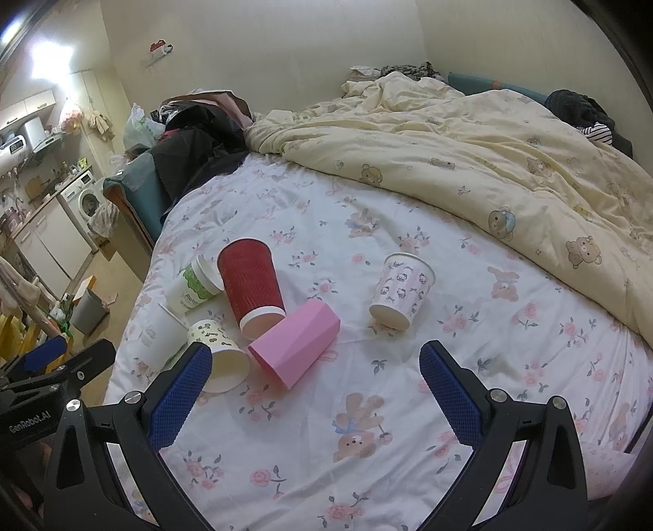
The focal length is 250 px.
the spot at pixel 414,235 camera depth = 375 millimeters
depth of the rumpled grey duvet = rumpled grey duvet not found
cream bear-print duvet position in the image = 490,163
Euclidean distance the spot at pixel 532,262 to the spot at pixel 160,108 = 1711 millimeters
